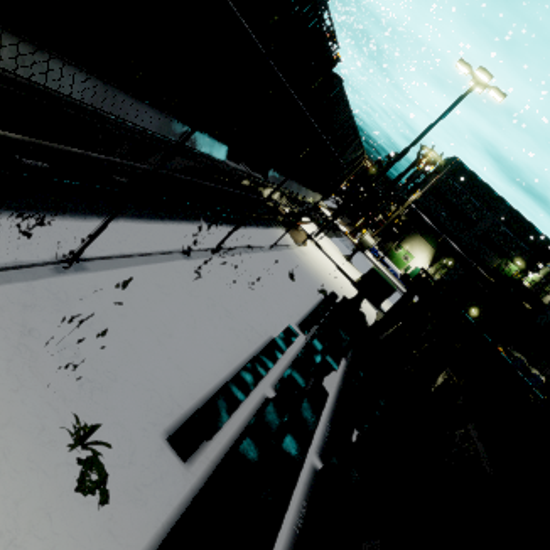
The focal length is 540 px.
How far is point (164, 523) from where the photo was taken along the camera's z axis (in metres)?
4.31

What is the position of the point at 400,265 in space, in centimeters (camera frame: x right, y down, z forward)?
(1569, -166, 7362)

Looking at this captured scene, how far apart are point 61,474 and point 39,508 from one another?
0.33 metres

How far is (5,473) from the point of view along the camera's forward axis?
338cm

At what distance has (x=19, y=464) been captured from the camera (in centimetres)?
350

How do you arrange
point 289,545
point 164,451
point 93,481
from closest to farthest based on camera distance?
point 93,481 < point 164,451 < point 289,545

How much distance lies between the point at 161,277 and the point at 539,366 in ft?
183

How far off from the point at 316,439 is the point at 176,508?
3787 mm

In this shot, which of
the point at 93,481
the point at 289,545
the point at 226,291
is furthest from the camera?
the point at 226,291

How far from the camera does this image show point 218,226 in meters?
12.2

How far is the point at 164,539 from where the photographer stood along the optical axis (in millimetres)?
4175

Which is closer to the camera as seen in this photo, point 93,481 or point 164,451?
point 93,481

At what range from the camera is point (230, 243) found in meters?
12.2

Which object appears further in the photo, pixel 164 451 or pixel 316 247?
pixel 316 247

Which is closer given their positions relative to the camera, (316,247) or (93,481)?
(93,481)

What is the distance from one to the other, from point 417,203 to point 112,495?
72017 millimetres

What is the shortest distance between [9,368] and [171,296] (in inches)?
143

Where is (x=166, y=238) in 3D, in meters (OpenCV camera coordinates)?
(-1.83, -0.62, 8.78)

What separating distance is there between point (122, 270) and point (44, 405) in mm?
2973

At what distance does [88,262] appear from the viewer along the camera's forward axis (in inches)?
239

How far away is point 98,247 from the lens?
6.50 metres

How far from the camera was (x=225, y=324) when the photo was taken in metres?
8.44

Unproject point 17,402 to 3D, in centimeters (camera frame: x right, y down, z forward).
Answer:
(-187, 92, 384)
